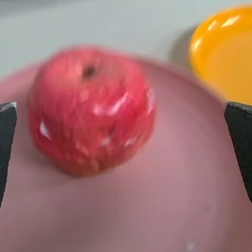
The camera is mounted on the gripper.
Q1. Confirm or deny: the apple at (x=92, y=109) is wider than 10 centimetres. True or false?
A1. false

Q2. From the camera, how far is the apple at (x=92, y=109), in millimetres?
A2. Its depth is about 165 millimetres.

